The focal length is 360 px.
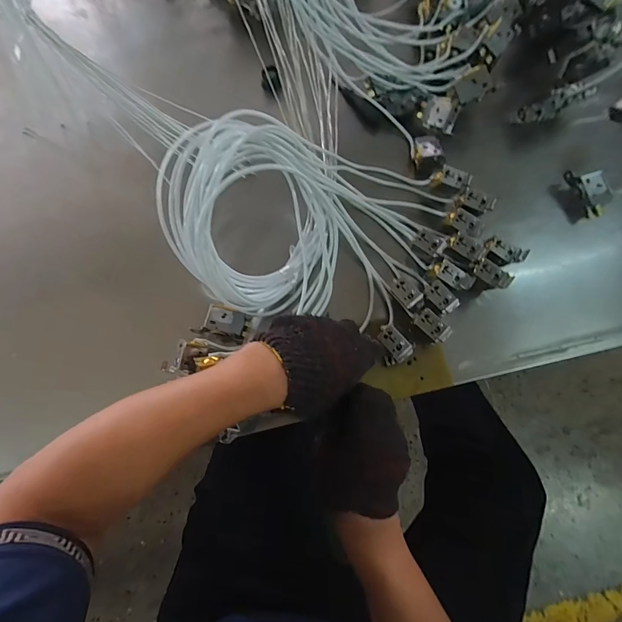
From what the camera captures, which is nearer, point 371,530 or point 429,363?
point 371,530

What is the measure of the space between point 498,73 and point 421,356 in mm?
513

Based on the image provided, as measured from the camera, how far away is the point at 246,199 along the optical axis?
1.755 ft

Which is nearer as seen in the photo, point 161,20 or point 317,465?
point 317,465

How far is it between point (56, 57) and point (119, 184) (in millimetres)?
176

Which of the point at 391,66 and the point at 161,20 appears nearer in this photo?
the point at 391,66

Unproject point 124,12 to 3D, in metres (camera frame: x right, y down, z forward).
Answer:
(-0.325, -0.521, 0.632)

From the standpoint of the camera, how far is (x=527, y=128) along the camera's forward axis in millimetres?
531

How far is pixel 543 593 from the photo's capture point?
97.1cm

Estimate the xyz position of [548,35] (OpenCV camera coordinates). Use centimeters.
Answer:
(36.7, -42.6, 56.1)

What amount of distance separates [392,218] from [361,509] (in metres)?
0.335

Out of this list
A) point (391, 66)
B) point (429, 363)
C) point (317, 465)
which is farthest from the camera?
point (391, 66)

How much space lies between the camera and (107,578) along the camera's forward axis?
1086mm

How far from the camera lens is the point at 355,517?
332 mm

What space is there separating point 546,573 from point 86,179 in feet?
4.650

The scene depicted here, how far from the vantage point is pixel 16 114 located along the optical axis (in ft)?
1.754

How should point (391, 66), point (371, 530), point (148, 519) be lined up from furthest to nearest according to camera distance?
point (148, 519) > point (391, 66) > point (371, 530)

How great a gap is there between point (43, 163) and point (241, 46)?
0.399 meters

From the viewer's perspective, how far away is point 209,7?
0.661 meters

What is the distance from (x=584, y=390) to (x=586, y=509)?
0.313m

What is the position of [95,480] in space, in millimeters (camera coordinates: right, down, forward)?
(-167, 132, 282)

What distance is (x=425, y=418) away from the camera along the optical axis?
2.764ft

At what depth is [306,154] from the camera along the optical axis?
1.378 ft
